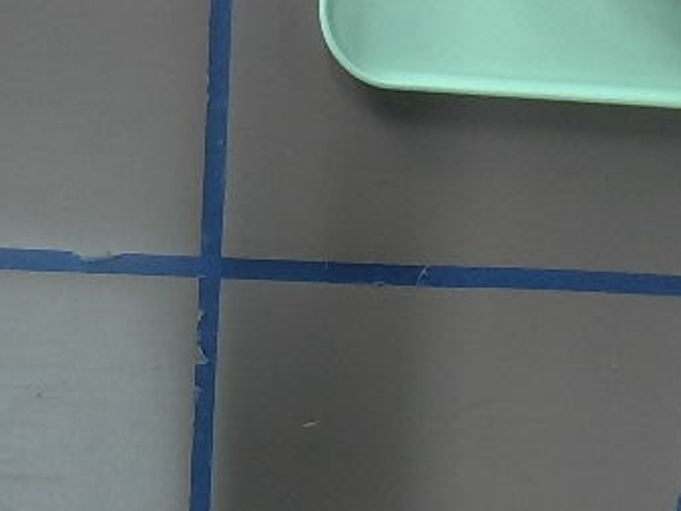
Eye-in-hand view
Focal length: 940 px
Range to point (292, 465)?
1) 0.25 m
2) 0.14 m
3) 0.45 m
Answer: 3
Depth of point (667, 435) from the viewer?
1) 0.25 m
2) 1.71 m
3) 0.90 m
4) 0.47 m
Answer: 4
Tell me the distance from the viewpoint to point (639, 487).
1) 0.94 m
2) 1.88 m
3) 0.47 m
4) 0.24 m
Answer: 3
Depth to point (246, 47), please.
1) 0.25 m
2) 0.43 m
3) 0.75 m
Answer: 2
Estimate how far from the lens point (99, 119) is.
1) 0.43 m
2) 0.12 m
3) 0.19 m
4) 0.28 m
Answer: 1
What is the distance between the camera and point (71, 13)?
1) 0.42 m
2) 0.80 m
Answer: 1
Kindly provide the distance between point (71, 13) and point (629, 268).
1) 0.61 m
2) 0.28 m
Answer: 2
